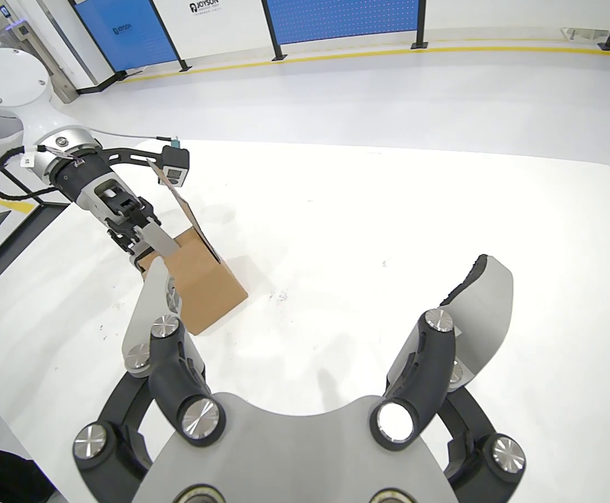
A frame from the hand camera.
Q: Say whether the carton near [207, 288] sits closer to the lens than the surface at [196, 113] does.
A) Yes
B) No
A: A)
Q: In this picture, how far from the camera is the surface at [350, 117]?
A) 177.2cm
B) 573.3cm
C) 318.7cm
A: A)
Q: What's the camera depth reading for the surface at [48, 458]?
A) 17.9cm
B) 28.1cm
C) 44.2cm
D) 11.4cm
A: B)
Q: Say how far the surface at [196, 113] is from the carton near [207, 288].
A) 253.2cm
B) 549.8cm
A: A)
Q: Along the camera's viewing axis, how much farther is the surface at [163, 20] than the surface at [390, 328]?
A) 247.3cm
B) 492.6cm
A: A)
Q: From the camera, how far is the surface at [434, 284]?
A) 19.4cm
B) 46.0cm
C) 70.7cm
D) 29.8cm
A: D)
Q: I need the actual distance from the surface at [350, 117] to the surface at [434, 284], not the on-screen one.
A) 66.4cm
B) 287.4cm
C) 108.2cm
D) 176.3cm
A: D)
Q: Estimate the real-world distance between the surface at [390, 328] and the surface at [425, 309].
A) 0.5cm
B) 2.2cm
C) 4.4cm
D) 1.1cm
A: C)
